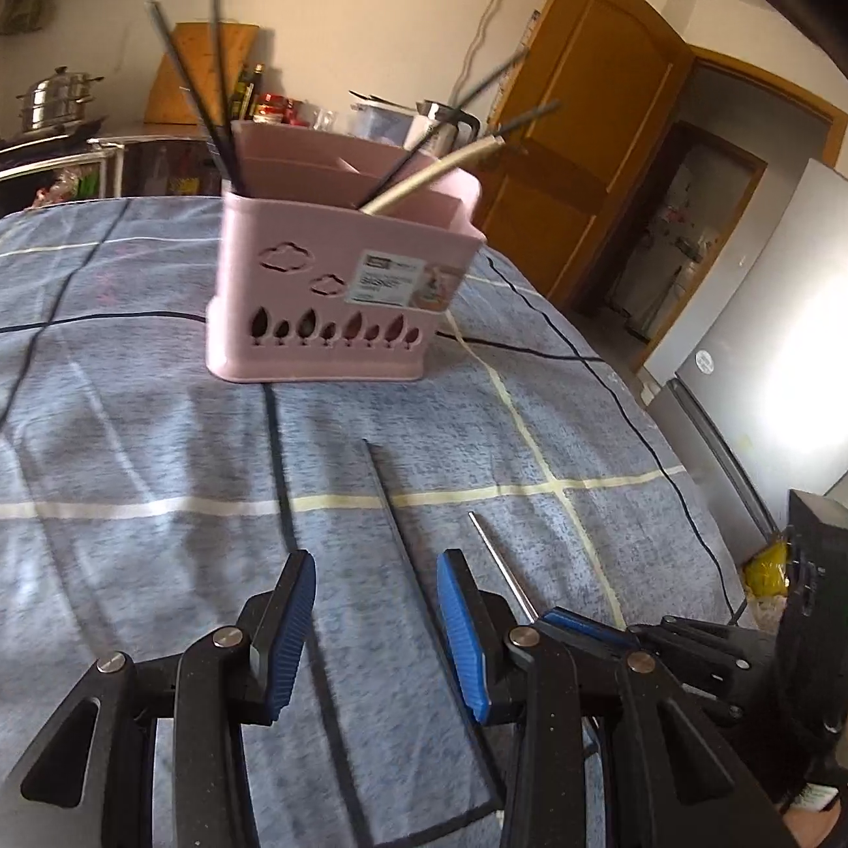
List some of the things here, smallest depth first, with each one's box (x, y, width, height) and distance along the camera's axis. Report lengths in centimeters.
chopstick: [359, 100, 202, 115]; 14.2 cm
pink plastic basket: [207, 122, 278, 260]; 19.9 cm
electric kettle: [403, 100, 77, 57]; 92.1 cm
clear plastic container: [348, 102, 66, 45]; 101.9 cm

